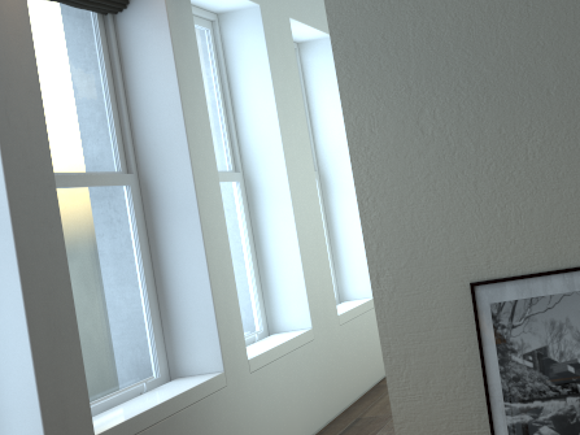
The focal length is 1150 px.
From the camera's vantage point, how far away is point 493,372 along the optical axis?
565cm

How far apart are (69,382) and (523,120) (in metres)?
2.50

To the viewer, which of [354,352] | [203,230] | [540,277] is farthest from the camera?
[354,352]

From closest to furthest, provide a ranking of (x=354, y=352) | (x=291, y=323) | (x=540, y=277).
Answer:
(x=540, y=277) → (x=291, y=323) → (x=354, y=352)

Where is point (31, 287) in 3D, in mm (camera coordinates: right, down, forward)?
(-1021, 276, 4662)

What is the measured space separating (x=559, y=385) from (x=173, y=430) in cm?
189

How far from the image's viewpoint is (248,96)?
8223 millimetres

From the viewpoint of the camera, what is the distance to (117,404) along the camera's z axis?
19.4ft

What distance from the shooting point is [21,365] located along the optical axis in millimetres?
4610

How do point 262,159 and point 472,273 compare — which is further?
point 262,159

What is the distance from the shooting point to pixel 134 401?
5843mm

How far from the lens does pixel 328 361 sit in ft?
27.6

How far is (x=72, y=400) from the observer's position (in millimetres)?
4831

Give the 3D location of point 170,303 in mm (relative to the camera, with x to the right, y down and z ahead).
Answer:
(-666, 478, 6543)

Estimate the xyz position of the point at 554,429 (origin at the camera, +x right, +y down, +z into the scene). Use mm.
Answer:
(1276, 1019, 5517)

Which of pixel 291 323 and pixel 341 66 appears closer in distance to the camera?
pixel 341 66

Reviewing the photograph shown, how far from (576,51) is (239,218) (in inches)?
125

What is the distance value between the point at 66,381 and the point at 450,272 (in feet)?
6.61

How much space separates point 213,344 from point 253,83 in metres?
2.41

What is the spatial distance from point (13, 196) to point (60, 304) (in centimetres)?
51

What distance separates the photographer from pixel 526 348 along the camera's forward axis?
5.61 m

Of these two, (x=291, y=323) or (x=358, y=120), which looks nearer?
(x=358, y=120)

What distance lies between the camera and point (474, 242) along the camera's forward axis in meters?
5.74
